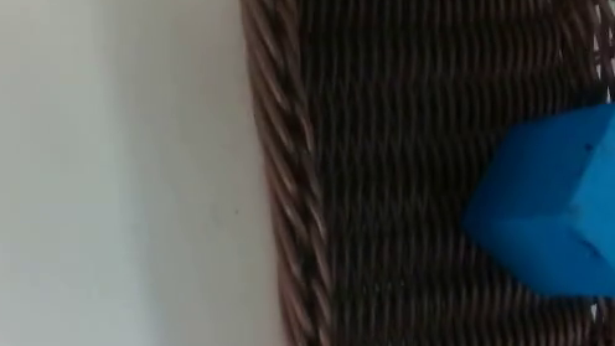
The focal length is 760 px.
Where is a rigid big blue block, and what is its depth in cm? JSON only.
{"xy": [542, 207], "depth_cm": 25.9}
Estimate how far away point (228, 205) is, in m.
0.285
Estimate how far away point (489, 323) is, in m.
0.309
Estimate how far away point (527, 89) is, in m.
0.313
